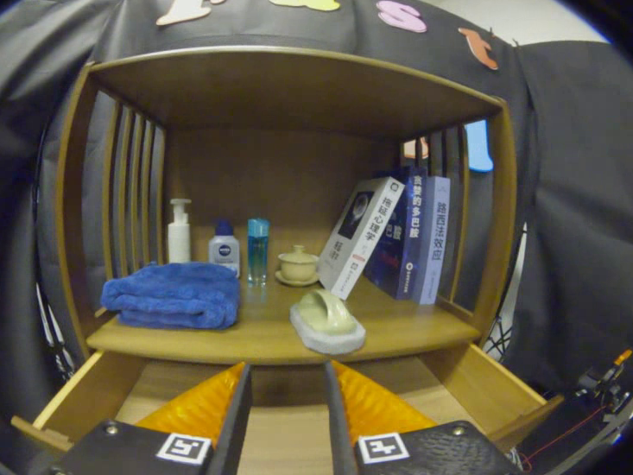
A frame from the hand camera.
Identify whichever of the spot at x=93, y=424 and the spot at x=177, y=119 lies farther from the camera. Answer in a sentence. It would be the spot at x=177, y=119.
Identify whichever of the spot at x=309, y=269 and the spot at x=528, y=300 lies farther from the camera. Answer in a sentence. It would be the spot at x=528, y=300.
Identify whichever of the spot at x=243, y=467 and the spot at x=323, y=431 lies farther from the camera. Answer in a sentence. It would be the spot at x=323, y=431.
Estimate the true distance between the spot at x=528, y=300 and the spot at x=177, y=119. Roughly is fine. Answer in a sentence. It's about 140cm.
Estimate how far from the lens the spot at x=263, y=321 is. Roughly is fine. Tell me briefly. Roughly 36cm.
In the actual world, the spot at x=309, y=269 is how far from the spot at x=93, y=424? Roughly is fine. Tell me briefly. Straight line: 46cm.
